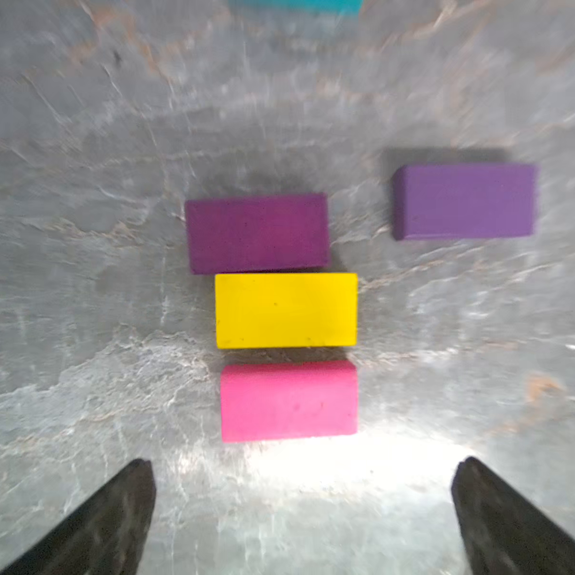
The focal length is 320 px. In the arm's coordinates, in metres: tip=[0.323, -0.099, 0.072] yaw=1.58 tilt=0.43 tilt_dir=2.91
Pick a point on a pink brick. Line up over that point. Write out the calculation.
Pink brick: pixel (289, 401)
Going straight down, the gripper lands at: (290, 410)
Gap right in the picture ≈ 0.000 m
Gap up in the picture ≈ 0.004 m
Picture right, in the arm's axes = (cos(yaw), sin(yaw)) = (cos(1.58), sin(1.58)) = (-0.009, 1.000)
Picture up, in the arm's axes = (-sin(yaw), cos(yaw)) = (-1.000, -0.009)
Move = gap right · picture right + gap up · picture up = 0.000 · (-0.009, 1.000) + 0.004 · (-1.000, -0.009) = (-0.004, 0.000) m
Target = tip + move = (0.323, -0.099) + (-0.004, 0.000) = (0.319, -0.099) m
Distance to move = √((-0.004)² + 0.000²) = 0.004 m
Lined up before the move (within 0.02 m)? 0.004 < 0.02, so yes
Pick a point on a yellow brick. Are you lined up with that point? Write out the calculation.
Yellow brick: pixel (286, 309)
Going straight down, the gripper lands at: (290, 410)
Gap right in the picture ≈ -0.002 m
Gap up in the picture ≈ 0.041 m
Picture right, in the arm's axes = (cos(yaw), sin(yaw)) = (cos(1.58), sin(1.58)) = (-0.009, 1.000)
Picture up, in the arm's axes = (-sin(yaw), cos(yaw)) = (-1.000, -0.009)
Move = gap right · picture right + gap up · picture up = -0.002 · (-0.009, 1.000) + 0.041 · (-1.000, -0.009) = (-0.041, -0.002) m
Target = tip + move = (0.323, -0.099) + (-0.041, -0.002) = (0.282, -0.101) m
Distance to move = √((-0.041)² + (-0.002)²) = 0.041 m
Lined up (within 0.02 m)? 0.041 ≥ 0.02, so no
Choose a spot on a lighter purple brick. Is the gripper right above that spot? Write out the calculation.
Lighter purple brick: pixel (464, 201)
Going straight down, the gripper lands at: (290, 410)
Gap right in the picture ≈ 0.074 m
Gap up in the picture ≈ 0.084 m
Picture right, in the arm's axes = (cos(yaw), sin(yaw)) = (cos(1.58), sin(1.58)) = (-0.009, 1.000)
Picture up, in the arm's axes = (-sin(yaw), cos(yaw)) = (-1.000, -0.009)
Move = gap right · picture right + gap up · picture up = 0.074 · (-0.009, 1.000) + 0.084 · (-1.000, -0.009) = (-0.085, 0.073) m
Target = tip + move = (0.323, -0.099) + (-0.085, 0.073) = (0.238, -0.026) m
Distance to move = √((-0.085)² + 0.073²) = 0.112 m
Lined up (within 0.02 m)? 0.112 ≥ 0.02, so no
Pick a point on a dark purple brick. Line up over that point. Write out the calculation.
Dark purple brick: pixel (258, 233)
Going straight down, the gripper lands at: (290, 410)
Gap right in the picture ≈ -0.013 m
Gap up in the picture ≈ 0.071 m
Picture right, in the arm's axes = (cos(yaw), sin(yaw)) = (cos(1.58), sin(1.58)) = (-0.009, 1.000)
Picture up, in the arm's axes = (-sin(yaw), cos(yaw)) = (-1.000, -0.009)
Move = gap right · picture right + gap up · picture up = -0.013 · (-0.009, 1.000) + 0.071 · (-1.000, -0.009) = (-0.071, -0.014) m
Target = tip + move = (0.323, -0.099) + (-0.071, -0.014) = (0.252, -0.113) m
Distance to move = √((-0.071)² + (-0.014)²) = 0.072 m
Lined up before the move (within 0.02 m)? 0.072 ≥ 0.02, so no
